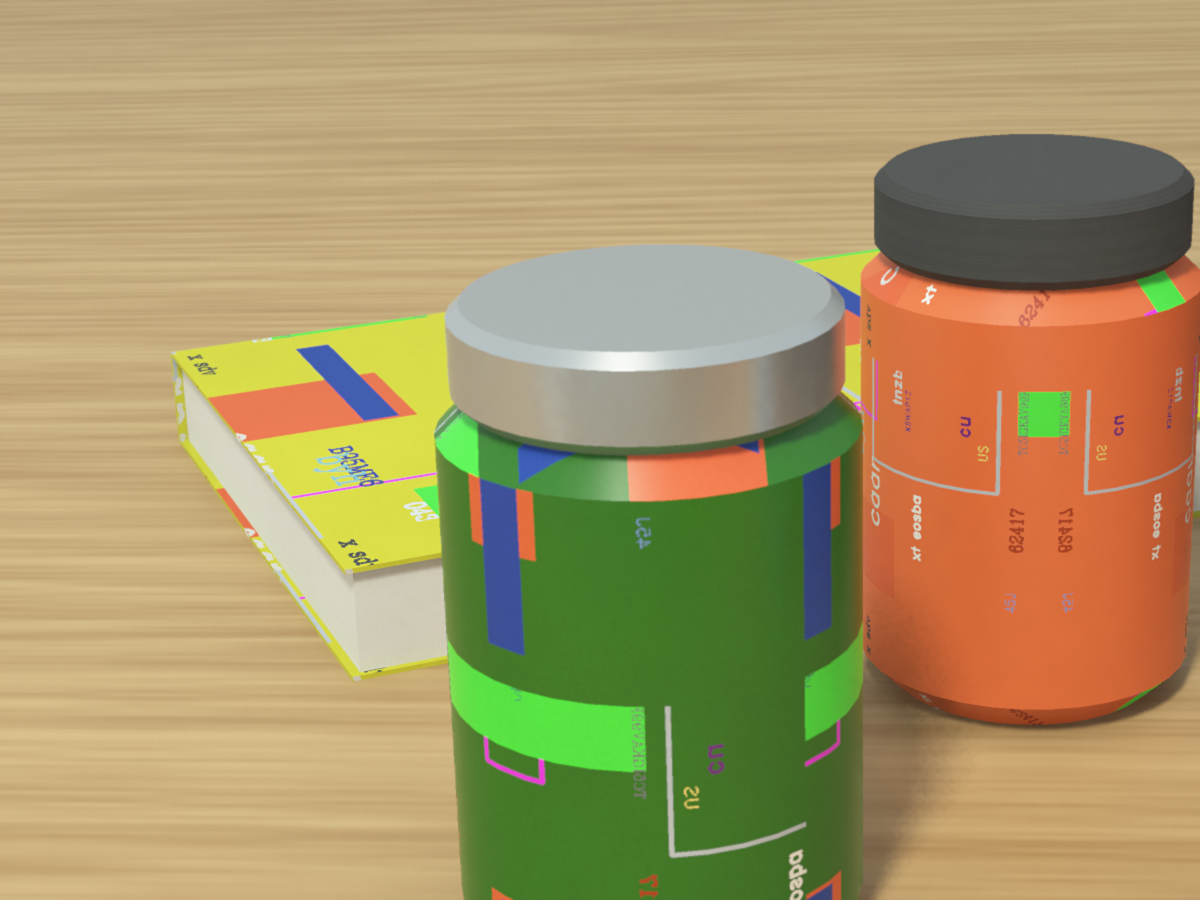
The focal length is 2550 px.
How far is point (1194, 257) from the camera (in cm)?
74.6
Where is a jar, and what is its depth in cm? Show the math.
Location: (653, 579)
Edges: (442, 572), (862, 572)
Size in pixels = 862 - 442 = 420 px
Physical size ≈ 6.2 cm
Depth = focal length × physical size / size in pixels = 2550 × 6.2 / 420 = 37.6 cm
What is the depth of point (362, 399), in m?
0.578
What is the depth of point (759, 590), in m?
0.359
